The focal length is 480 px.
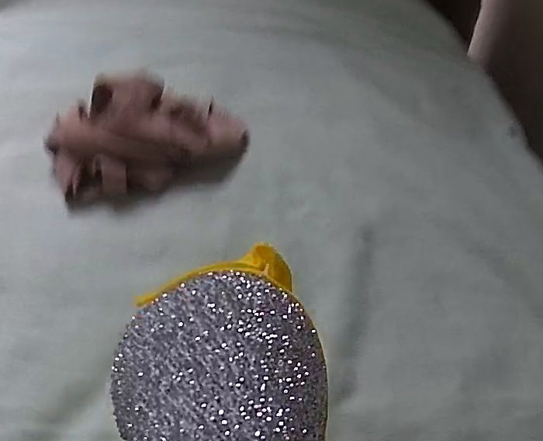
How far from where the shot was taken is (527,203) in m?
0.259

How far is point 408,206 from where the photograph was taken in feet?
0.804

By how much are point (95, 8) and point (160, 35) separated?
109 millimetres

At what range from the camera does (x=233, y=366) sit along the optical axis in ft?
0.333

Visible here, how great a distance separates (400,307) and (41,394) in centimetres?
15.3

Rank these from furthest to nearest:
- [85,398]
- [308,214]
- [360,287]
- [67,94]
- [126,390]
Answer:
[67,94], [308,214], [360,287], [85,398], [126,390]

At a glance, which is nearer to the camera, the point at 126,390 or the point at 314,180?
the point at 126,390

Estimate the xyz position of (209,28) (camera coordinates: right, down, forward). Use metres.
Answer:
(-0.047, -0.167, 0.385)

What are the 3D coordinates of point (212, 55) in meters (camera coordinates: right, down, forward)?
(-0.041, -0.128, 0.349)

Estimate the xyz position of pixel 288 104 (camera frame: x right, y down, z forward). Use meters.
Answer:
(0.012, -0.076, 0.305)

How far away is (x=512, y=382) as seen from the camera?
0.581 feet

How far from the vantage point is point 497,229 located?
0.791 feet

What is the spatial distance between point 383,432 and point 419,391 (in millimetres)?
24

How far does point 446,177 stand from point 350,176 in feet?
0.196

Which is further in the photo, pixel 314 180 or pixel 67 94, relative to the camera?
pixel 67 94

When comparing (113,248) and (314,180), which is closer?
(113,248)

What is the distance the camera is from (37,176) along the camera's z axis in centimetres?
24.7

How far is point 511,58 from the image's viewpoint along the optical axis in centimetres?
56.8

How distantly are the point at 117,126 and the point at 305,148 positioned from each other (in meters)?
0.104

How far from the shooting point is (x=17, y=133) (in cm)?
27.7

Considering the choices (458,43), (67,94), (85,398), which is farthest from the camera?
(458,43)

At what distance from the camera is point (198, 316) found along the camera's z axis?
11.0 centimetres
